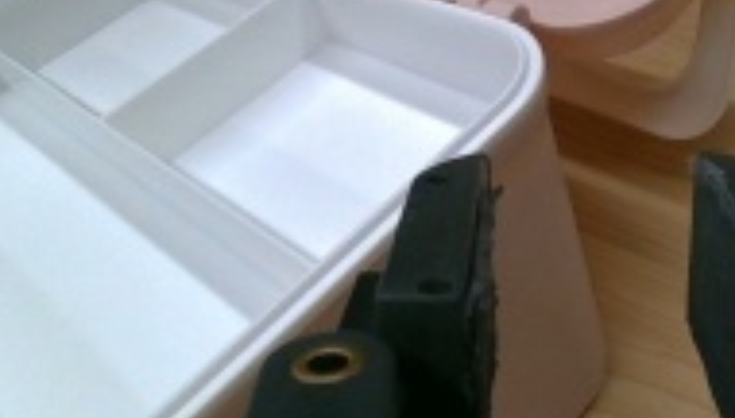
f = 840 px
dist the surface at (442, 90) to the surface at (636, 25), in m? 0.057 m
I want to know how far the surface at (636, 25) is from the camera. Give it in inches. 8.6 in
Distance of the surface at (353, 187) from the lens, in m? 0.226 m
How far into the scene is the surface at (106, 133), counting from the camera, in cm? 24.5 cm
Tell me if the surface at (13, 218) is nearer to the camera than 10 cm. no
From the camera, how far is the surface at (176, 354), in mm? 209 mm
